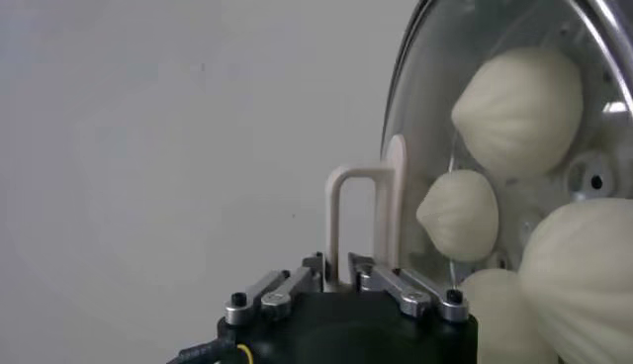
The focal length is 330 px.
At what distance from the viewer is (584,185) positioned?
0.173 metres

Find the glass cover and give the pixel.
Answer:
(420,129)

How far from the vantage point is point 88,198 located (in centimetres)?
50.7

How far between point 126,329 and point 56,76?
1.355ft

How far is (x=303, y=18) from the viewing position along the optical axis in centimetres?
47.9

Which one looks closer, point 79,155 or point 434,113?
point 434,113

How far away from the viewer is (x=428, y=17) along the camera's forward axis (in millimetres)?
215

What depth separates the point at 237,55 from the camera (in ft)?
1.580

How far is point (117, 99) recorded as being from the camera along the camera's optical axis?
0.487 m

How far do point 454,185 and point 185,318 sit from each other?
1.575 ft

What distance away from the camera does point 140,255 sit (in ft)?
1.703

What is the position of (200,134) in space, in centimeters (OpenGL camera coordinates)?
(-18.2, 7.8, -49.3)

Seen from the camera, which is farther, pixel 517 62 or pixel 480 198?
pixel 480 198

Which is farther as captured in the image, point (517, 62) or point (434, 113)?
point (434, 113)

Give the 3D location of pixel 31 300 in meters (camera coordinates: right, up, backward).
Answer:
(-0.474, -0.189, -0.529)

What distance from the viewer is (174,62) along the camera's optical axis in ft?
1.573

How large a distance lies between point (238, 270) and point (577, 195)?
46.0 centimetres

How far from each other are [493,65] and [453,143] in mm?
102
